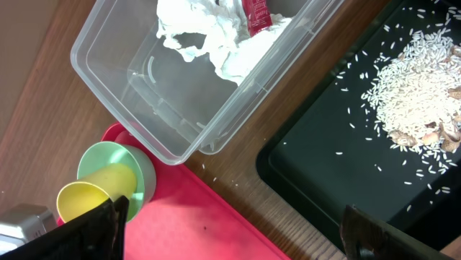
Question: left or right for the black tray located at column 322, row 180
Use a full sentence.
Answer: For alignment with the black tray located at column 322, row 180, the direction of travel is right.

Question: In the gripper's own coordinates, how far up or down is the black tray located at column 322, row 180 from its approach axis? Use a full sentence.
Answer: For the arm to point straight at the black tray located at column 322, row 180, its up/down shift in the gripper frame is 10.1 cm down.

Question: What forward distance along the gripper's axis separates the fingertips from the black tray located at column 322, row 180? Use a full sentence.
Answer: Along where the gripper points, the separation between its tips and the black tray located at column 322, row 180 is 15.8 cm.

